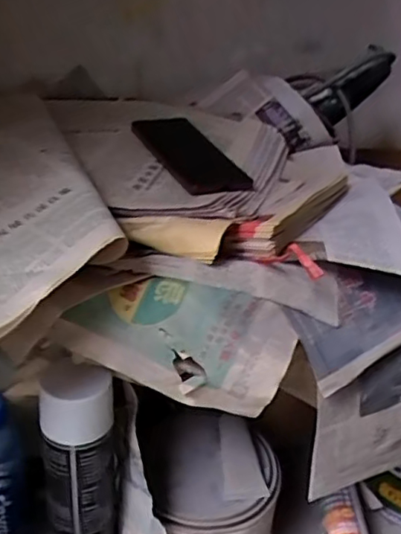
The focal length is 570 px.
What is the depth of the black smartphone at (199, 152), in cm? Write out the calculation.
Edge pixels: (131, 123), (252, 189)
Physical span parallel to the image plane ≈ 15.2 cm
Span in the image = √((252 − 131)² + (189 − 123)²) = 138 px
Distance from the camera = focal length × physical span ÷ span in the image = 570 × 15.2 ÷ 138 = 62.8 cm
